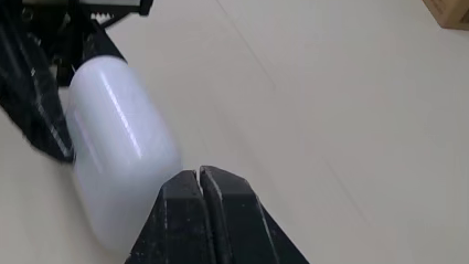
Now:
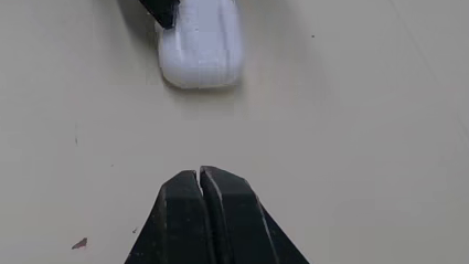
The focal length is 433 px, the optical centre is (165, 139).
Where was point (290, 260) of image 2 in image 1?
on the gripper
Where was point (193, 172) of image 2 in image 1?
on the gripper
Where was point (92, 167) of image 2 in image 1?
out of view
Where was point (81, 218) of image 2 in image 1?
out of view
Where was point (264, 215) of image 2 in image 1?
on the gripper
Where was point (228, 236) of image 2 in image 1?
on the gripper
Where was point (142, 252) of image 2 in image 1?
on the gripper
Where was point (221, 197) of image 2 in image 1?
on the gripper
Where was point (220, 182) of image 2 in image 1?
on the gripper
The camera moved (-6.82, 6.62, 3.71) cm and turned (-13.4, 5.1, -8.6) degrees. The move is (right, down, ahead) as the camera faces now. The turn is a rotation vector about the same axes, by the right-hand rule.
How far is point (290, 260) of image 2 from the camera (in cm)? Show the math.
Same point in image 1: it moves with the camera, so can't triangulate
Depth ~ 6.7 cm
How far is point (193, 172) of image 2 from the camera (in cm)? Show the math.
Same point in image 1: it moves with the camera, so can't triangulate
Depth ~ 9.1 cm
